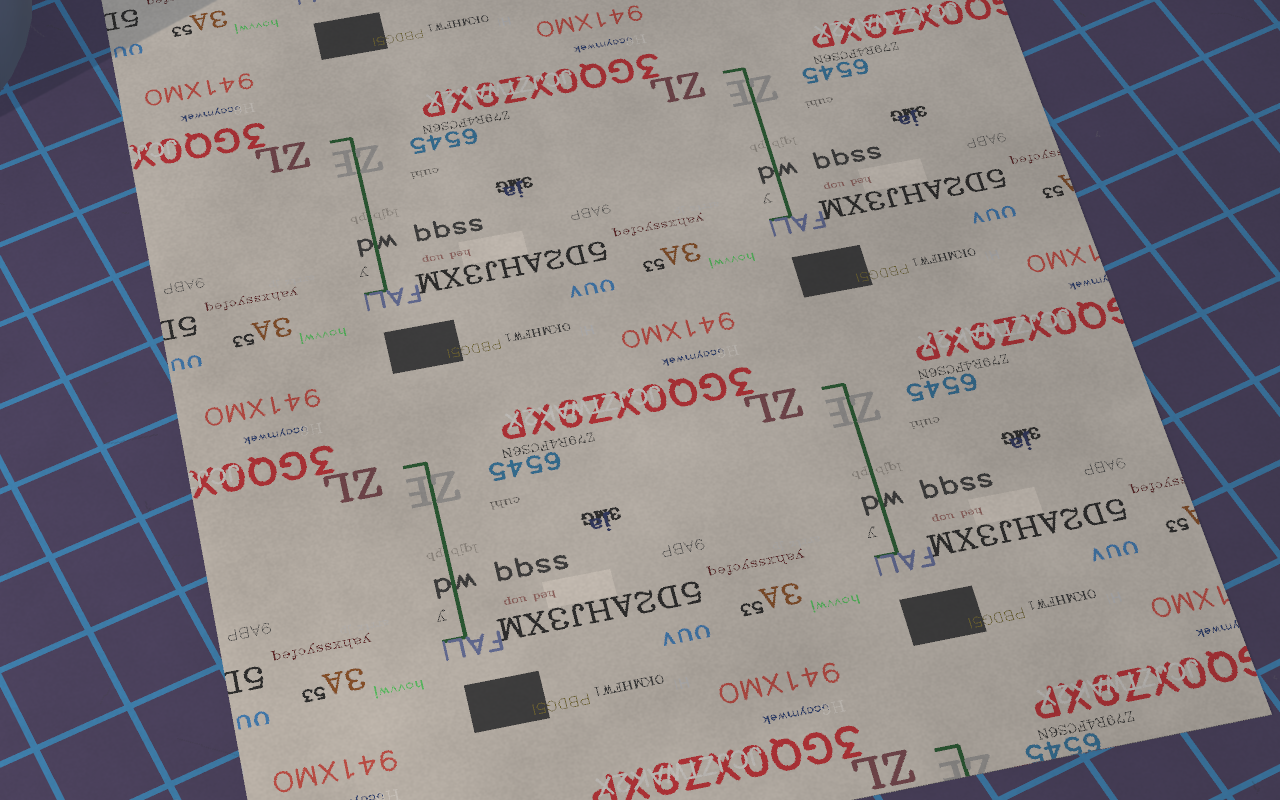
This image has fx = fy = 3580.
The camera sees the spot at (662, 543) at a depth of seven hundred sixty-seven millimetres.
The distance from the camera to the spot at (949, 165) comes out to eight hundred twenty-six millimetres.
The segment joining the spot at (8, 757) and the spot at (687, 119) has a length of two hundred twenty-one millimetres.
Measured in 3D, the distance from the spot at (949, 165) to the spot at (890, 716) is one hundred forty-eight millimetres.
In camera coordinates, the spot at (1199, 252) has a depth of eight hundred eleven millimetres.
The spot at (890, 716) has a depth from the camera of seven hundred forty-two millimetres.
